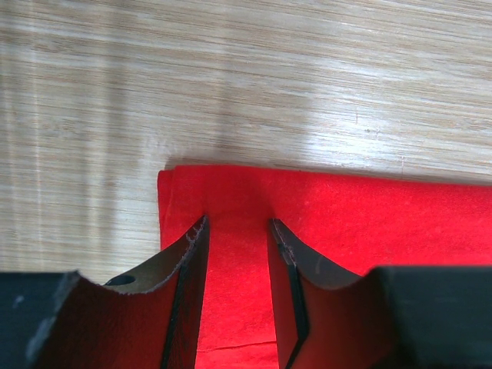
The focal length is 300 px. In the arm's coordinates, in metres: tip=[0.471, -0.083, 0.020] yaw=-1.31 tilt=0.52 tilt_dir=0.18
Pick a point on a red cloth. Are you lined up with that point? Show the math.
Red cloth: pixel (363, 222)
Going straight down, the gripper lands at: (239, 219)
Gap right in the image ≈ 0.064 m
Gap up in the image ≈ -0.002 m
Image right, in the arm's axes = (cos(yaw), sin(yaw)) = (cos(-1.31), sin(-1.31)) = (0.258, -0.966)
Image up, in the arm's axes = (-sin(yaw), cos(yaw)) = (0.966, 0.258)
Move = gap right · image right + gap up · image up = 0.064 · (0.258, -0.966) + (-0.002) · (0.966, 0.258) = (0.015, -0.062) m
Goal = tip + move = (0.471, -0.083) + (0.015, -0.062) = (0.486, -0.145) m
Distance to move = √(0.015² + (-0.062)²) = 0.064 m
Lined up (within 0.02 m)? 0.064 ≥ 0.02, so no
